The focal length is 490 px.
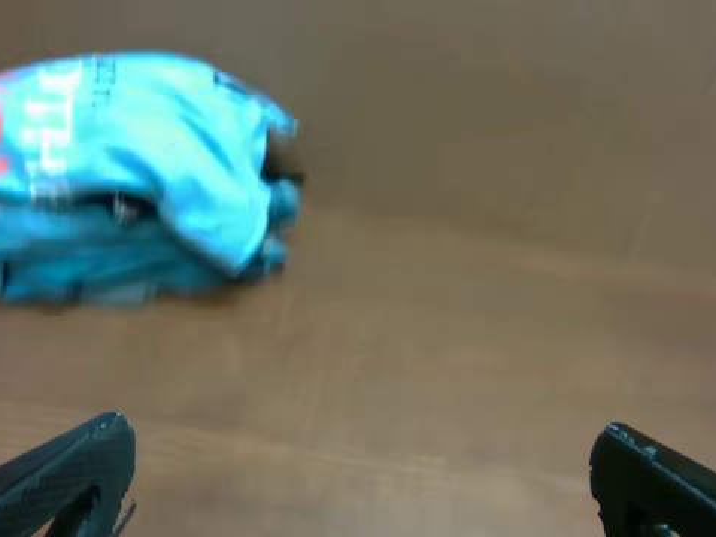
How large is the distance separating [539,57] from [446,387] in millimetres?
377

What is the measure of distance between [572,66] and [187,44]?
0.42 meters

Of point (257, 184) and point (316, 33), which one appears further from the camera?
point (316, 33)

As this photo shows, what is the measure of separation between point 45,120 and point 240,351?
0.22 m

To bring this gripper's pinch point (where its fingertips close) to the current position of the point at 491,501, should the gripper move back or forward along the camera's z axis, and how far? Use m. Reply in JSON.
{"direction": "forward", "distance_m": 0.188}

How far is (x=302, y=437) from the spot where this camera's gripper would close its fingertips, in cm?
22.2

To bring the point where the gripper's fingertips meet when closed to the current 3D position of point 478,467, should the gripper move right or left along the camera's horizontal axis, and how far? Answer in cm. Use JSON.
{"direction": "right", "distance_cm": 7.5}

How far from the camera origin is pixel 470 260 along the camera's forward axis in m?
0.55

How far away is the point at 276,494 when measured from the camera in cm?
26.7

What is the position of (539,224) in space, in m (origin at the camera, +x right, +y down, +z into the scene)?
(0.234, -0.057, 0.620)

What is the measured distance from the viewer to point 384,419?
326mm

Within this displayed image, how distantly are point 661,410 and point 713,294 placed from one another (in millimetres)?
286

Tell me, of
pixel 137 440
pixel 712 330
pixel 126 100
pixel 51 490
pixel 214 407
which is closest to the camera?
pixel 51 490

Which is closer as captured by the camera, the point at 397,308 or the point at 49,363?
the point at 49,363

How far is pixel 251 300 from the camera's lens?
418 millimetres

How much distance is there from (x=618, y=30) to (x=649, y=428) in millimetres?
404

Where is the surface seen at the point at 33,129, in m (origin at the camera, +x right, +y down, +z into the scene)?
(-0.230, -0.099, 0.345)

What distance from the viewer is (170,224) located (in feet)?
1.18

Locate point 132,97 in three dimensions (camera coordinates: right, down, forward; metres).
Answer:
(-0.169, -0.128, 0.364)

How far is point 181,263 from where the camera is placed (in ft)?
1.31

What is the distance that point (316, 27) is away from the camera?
20.15 inches

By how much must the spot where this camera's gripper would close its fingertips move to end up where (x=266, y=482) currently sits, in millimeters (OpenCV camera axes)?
(-52, 86, 177)

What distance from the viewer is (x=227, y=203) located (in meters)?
0.36

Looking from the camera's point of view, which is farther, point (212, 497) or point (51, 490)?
point (212, 497)

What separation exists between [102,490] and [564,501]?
28.7 centimetres

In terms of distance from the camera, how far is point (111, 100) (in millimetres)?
359

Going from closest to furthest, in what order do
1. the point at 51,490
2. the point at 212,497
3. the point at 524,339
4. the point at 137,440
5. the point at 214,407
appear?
the point at 51,490 < the point at 212,497 < the point at 137,440 < the point at 214,407 < the point at 524,339
